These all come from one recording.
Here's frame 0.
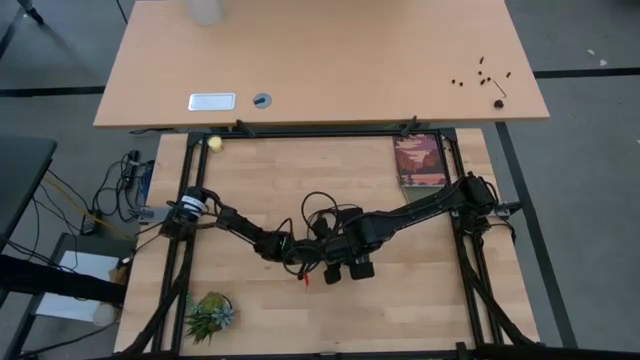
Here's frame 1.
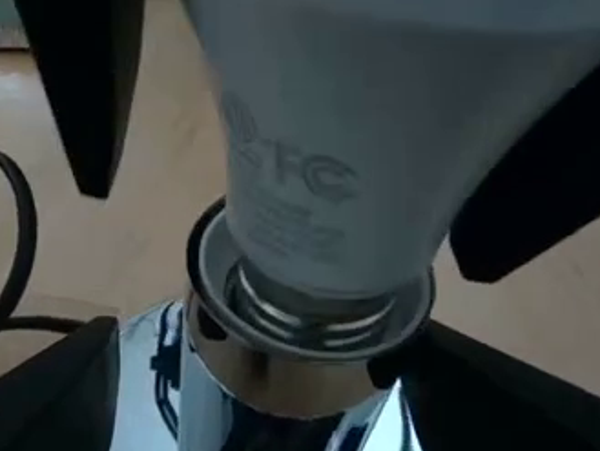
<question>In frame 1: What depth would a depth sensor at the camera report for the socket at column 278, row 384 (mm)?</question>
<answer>approx. 91 mm</answer>
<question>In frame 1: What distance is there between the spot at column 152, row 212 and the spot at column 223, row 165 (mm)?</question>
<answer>approx. 42 mm</answer>
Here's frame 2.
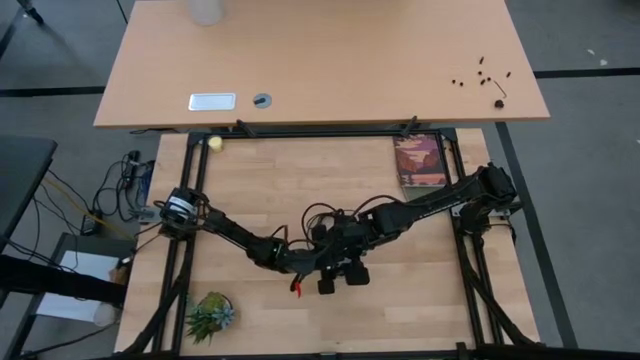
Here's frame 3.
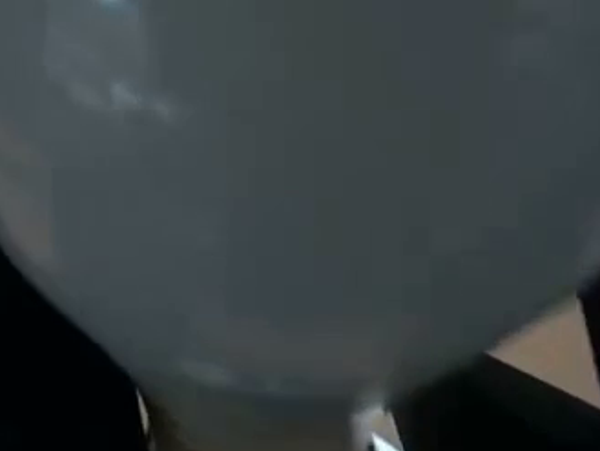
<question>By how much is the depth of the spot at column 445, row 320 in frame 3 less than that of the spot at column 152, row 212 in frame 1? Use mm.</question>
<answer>164 mm</answer>
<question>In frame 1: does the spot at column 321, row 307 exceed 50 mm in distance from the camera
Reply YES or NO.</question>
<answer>YES</answer>
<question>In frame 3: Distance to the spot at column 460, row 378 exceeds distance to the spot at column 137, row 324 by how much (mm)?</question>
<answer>approx. 34 mm</answer>
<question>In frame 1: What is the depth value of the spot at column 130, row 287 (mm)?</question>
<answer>approx. 189 mm</answer>
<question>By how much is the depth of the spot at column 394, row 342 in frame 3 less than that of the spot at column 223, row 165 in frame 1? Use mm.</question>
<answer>191 mm</answer>
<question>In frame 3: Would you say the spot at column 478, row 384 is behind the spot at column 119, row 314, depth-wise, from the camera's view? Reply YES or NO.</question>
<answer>YES</answer>
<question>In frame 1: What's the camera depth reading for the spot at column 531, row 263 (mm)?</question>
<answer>approx. 221 mm</answer>
